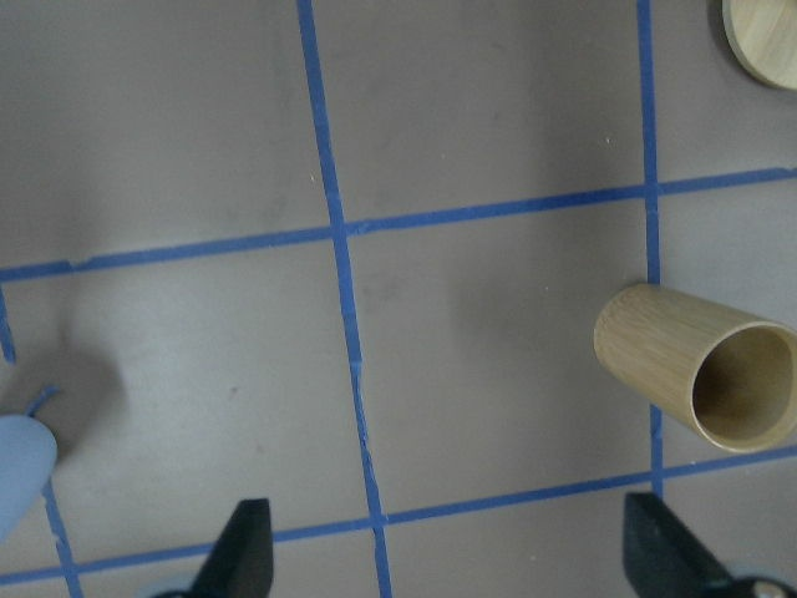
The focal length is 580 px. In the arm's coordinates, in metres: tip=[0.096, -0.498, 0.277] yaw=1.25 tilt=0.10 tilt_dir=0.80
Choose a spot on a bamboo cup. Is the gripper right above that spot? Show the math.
Bamboo cup: pixel (656, 336)
Going straight down, the gripper lands at: (383, 319)
Gap right in the picture ≈ 0.171 m
Gap up in the picture ≈ -0.004 m
Picture right, in the arm's axes = (cos(yaw), sin(yaw)) = (cos(1.25), sin(1.25)) = (0.315, 0.949)
Picture up, in the arm's axes = (-sin(yaw), cos(yaw)) = (-0.949, 0.315)
Move = gap right * picture right + gap up * picture up = 0.171 * (0.315, 0.949) + (-0.004) * (-0.949, 0.315) = (0.058, 0.161) m
Target = tip + move = (0.096, -0.498) + (0.058, 0.161) = (0.154, -0.337) m
Length of the move = sqrt(0.058^2 + 0.161^2) = 0.171 m
Lined up (within 0.02 m)? 0.171 >= 0.02, so no
